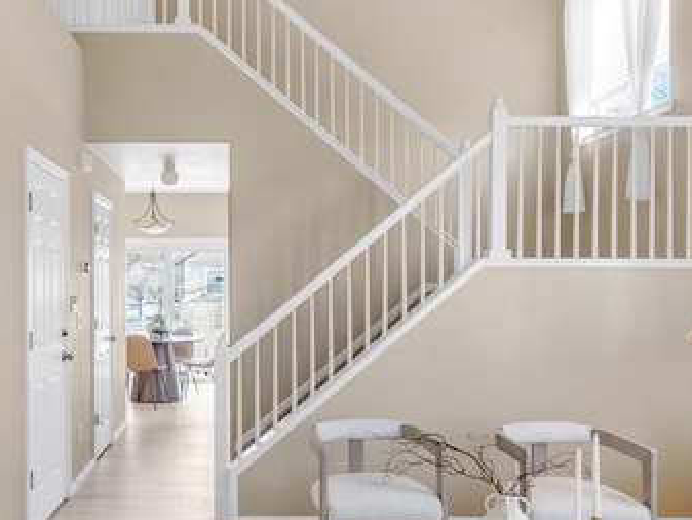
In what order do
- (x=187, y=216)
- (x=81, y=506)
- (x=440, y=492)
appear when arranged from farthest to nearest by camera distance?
1. (x=187, y=216)
2. (x=81, y=506)
3. (x=440, y=492)

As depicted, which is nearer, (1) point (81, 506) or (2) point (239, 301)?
(1) point (81, 506)

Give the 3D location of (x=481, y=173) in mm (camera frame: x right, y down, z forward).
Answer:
(1058, -668, 6099)

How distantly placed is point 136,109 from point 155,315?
20.3 feet

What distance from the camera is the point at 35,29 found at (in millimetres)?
4284

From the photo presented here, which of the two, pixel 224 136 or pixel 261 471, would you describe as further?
pixel 224 136

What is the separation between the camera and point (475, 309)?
14.8 feet

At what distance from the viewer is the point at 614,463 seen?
453cm

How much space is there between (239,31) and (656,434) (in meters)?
4.44

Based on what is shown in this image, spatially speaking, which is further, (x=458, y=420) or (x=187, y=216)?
(x=187, y=216)

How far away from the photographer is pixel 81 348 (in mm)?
5573

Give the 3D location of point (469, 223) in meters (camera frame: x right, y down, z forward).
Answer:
(0.76, -0.22, 4.81)

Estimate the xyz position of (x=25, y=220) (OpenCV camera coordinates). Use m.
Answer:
(-1.77, -0.21, 4.04)

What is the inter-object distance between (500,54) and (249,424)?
392cm

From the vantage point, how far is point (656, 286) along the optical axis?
15.1 ft

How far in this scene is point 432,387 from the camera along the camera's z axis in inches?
176

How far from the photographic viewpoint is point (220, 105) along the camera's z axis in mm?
5489

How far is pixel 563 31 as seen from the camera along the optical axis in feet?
22.3

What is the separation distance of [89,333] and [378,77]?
3358mm

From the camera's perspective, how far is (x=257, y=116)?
555 cm

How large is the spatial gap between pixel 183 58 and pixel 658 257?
348 cm

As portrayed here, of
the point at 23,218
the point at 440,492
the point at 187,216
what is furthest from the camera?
the point at 187,216

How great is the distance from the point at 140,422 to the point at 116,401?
3.34 feet
